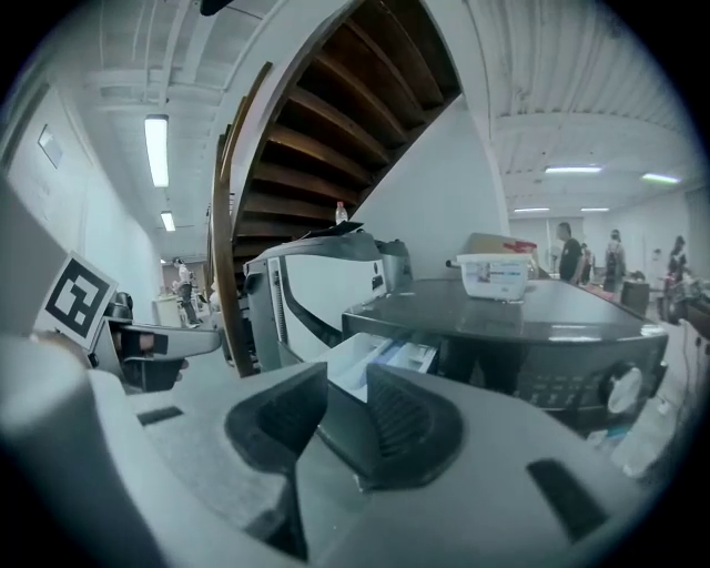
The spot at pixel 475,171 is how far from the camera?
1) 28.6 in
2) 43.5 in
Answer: 2
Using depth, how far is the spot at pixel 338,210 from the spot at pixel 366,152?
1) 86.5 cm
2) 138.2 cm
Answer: 1
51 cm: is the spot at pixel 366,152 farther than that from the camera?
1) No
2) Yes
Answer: 2
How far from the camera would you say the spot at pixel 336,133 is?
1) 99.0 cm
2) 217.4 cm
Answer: 1
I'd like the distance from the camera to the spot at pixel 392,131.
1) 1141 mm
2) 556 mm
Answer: 1
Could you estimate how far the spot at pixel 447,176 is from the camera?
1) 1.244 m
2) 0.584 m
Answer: 1
